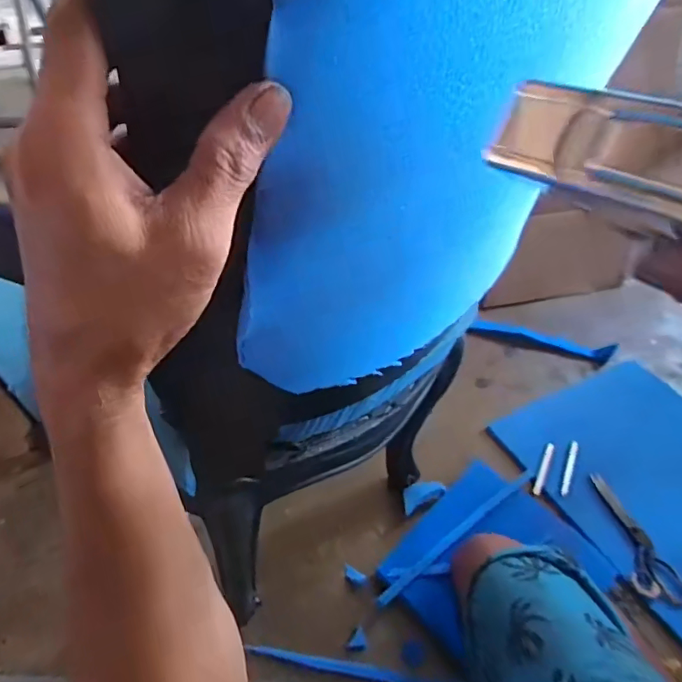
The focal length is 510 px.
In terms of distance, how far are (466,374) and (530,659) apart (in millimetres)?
613

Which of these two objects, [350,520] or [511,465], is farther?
[511,465]

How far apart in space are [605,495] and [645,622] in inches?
8.08

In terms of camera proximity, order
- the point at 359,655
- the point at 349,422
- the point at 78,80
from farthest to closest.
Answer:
the point at 359,655 > the point at 349,422 > the point at 78,80

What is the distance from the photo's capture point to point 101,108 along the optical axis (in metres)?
0.16

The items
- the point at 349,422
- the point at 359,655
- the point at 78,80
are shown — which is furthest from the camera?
the point at 359,655

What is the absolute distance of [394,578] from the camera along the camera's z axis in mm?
794

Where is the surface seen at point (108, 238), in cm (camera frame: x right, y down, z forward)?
(-7.4, -3.2, 15.3)

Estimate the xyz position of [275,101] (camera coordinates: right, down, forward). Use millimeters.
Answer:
(-23, -79, 167)

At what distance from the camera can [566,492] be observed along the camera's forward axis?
95.9 centimetres

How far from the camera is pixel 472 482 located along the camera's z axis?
3.091ft

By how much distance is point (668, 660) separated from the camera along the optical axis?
2.631ft

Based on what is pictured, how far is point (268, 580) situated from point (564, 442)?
604 mm

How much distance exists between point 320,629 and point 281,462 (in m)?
0.45

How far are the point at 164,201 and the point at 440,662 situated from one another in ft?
2.68

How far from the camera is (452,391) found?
1124 mm

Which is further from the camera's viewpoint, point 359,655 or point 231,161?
point 359,655

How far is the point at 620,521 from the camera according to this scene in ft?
3.04

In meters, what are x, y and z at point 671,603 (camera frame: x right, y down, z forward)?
(0.490, 0.397, 0.852)

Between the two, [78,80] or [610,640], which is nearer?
[78,80]

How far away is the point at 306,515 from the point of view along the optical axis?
2.800 feet

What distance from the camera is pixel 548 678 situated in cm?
58.2

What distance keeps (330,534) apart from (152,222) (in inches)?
30.65
